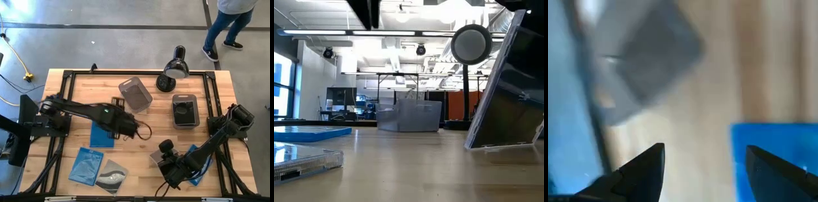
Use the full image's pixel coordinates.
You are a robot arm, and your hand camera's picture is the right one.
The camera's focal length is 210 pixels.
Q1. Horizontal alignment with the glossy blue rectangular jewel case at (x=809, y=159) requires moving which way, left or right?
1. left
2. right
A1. 2.

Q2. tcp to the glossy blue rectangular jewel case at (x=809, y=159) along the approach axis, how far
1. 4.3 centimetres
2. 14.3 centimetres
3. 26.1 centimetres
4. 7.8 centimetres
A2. 2.

